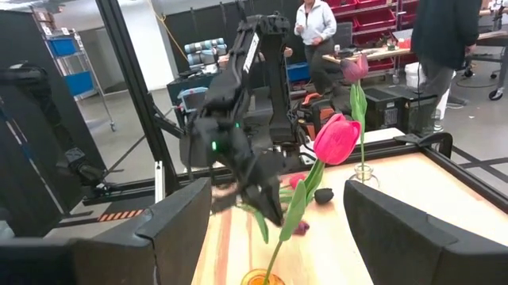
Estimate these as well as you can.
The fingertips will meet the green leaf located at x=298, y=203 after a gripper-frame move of 32 millimetres right, 87 millimetres down and 119 millimetres forward.
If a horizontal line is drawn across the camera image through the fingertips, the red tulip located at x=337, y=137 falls above it.
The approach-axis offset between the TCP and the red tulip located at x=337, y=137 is 110 millimetres.
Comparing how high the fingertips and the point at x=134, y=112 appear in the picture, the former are lower.
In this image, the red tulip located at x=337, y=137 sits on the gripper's right.
